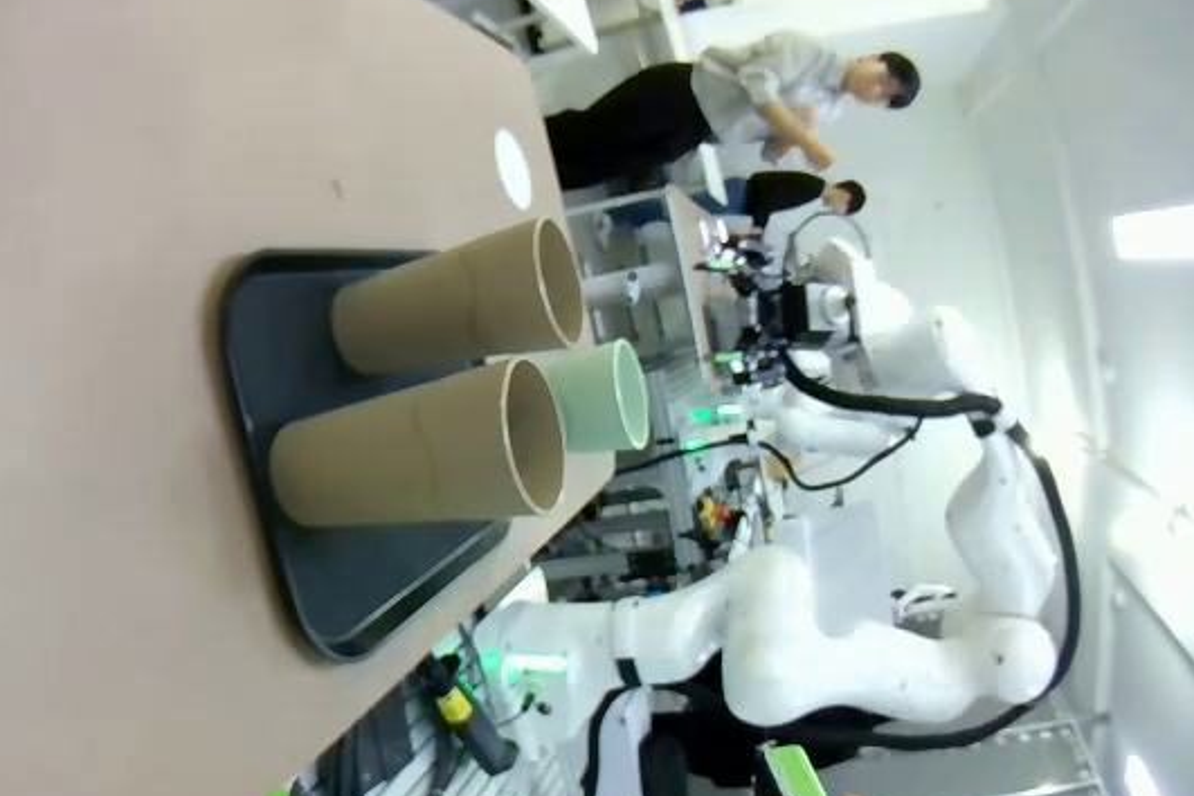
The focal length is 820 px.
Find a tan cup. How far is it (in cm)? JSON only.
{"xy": [502, 293], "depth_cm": 48.2}
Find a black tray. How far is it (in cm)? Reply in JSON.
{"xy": [356, 581], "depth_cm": 53.7}
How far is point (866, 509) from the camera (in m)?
2.367
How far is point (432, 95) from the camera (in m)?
0.749
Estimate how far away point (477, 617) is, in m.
1.046
